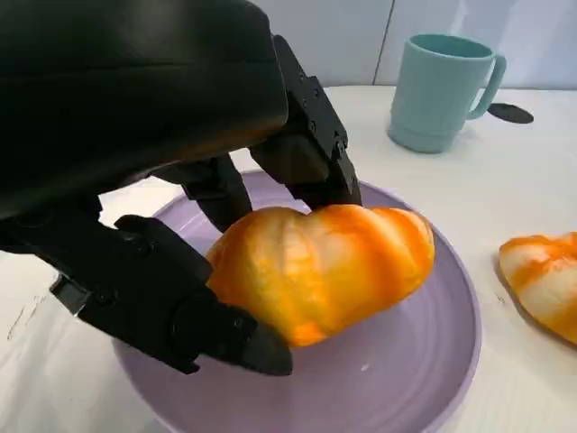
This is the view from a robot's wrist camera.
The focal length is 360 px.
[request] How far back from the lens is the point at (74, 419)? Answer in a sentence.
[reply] In camera coordinates, the point at (74, 419) has a depth of 15.7cm.
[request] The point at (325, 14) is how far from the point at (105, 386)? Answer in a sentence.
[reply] The point at (325, 14) lies at a distance from the point at (105, 386) of about 40.8cm.
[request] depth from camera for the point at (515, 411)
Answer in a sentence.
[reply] The range from the camera to the point at (515, 411) is 17.2cm.
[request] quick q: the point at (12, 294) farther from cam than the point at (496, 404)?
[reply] Yes
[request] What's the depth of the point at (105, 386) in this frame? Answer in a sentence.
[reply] In this image, the depth of the point at (105, 386) is roughly 16.9cm.
